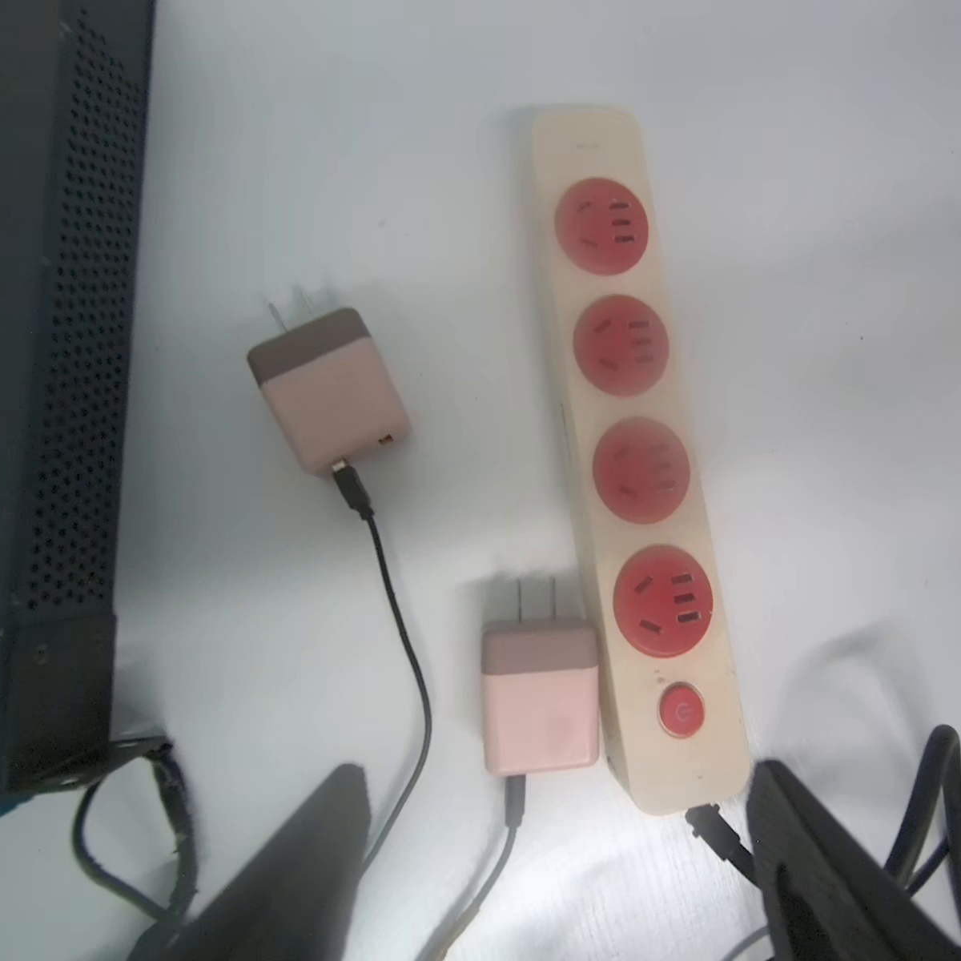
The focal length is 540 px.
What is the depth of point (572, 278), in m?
0.205
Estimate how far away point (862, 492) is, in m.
0.245
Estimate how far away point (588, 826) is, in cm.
20.8
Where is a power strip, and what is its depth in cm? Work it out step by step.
Position in the image: (677, 749)
Edges: (568, 108), (687, 807)
Size in pixels = sqrt((687 - 568)^2 + (807 - 108)^2) = 709 px
True size: about 25.0 cm
Distance = focal length * true size / size in pixels = 540 * 25.0 / 709 = 19.0 cm
